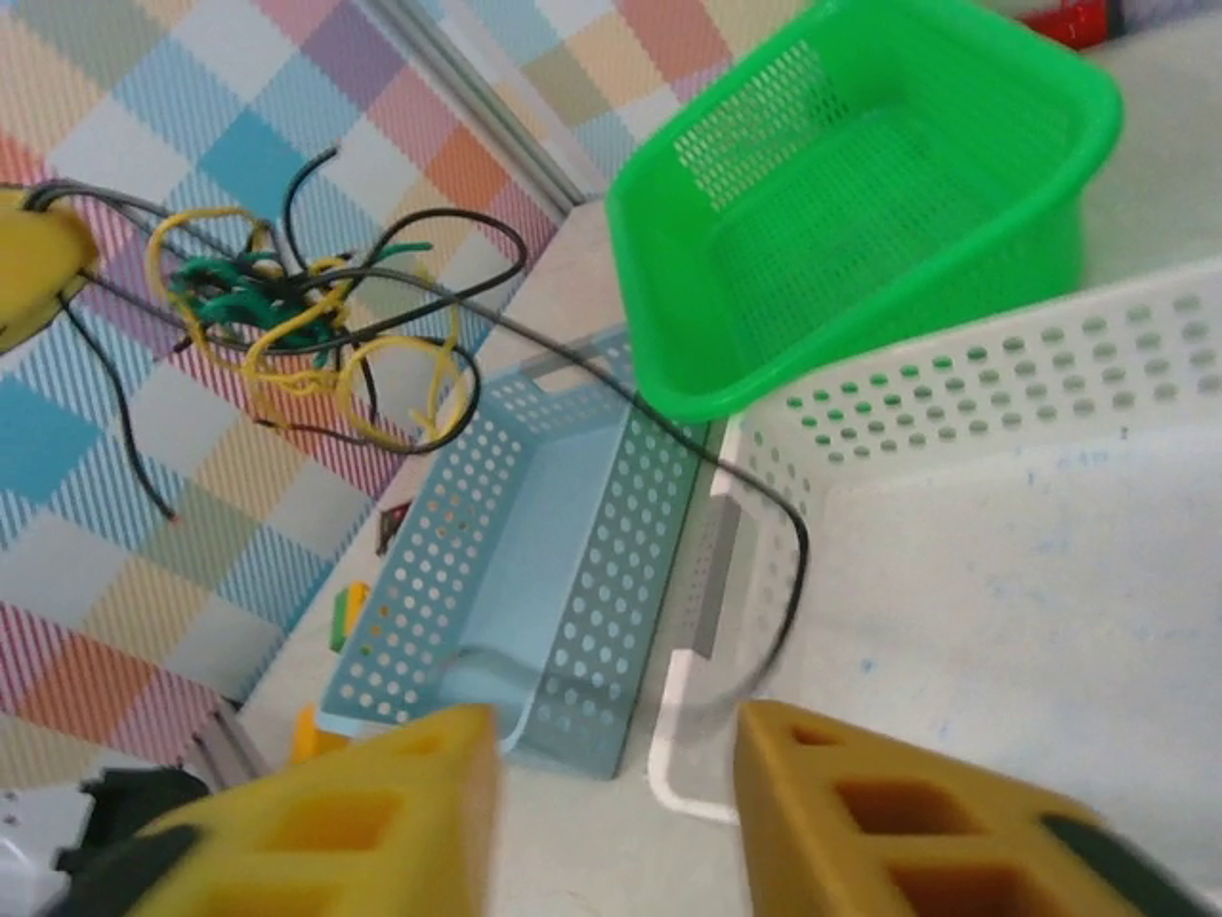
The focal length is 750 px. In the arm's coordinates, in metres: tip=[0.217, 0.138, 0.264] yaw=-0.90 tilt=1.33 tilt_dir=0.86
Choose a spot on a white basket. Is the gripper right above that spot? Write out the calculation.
White basket: at (1070, 633)
Spot straight below the gripper: below the picture
Error right in the picture ~ 0.047 m
Error up in the picture ~ 0.128 m
Picture right, in the arm's axes = (cos(yaw), sin(yaw)) = (cos(-0.90), sin(-0.90)) = (0.622, -0.783)
Picture up, in the arm's axes = (-sin(yaw), cos(yaw)) = (0.783, 0.622)
Move = error right * picture right + error up * picture up = 0.047 * (0.622, -0.783) + 0.128 * (0.783, 0.622) = (0.129, 0.043) m
Target = tip + move = (0.217, 0.138) + (0.129, 0.043) = (0.346, 0.181) m
Length of the move = sqrt(0.129**2 + 0.043**2) = 0.136 m
Lined up (within 0.02 m)? 0.136 >= 0.02, so no
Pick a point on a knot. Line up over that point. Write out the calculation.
Knot: at (289, 316)
Spot straight below the gripper: below the picture
Error right in the picture ~ -0.124 m
Error up in the picture ~ 0.185 m
Picture right, in the arm's axes = (cos(yaw), sin(yaw)) = (cos(-0.90), sin(-0.90)) = (0.622, -0.783)
Picture up, in the arm's axes = (-sin(yaw), cos(yaw)) = (0.783, 0.622)
Move = error right * picture right + error up * picture up = -0.124 * (0.622, -0.783) + 0.185 * (0.783, 0.622) = (0.068, 0.212) m
Target = tip + move = (0.217, 0.138) + (0.068, 0.212) = (0.285, 0.350) m
Length of the move = sqrt(0.068**2 + 0.212**2) = 0.223 m
Lined up before moving (within 0.02 m)? 0.223 >= 0.02, so no
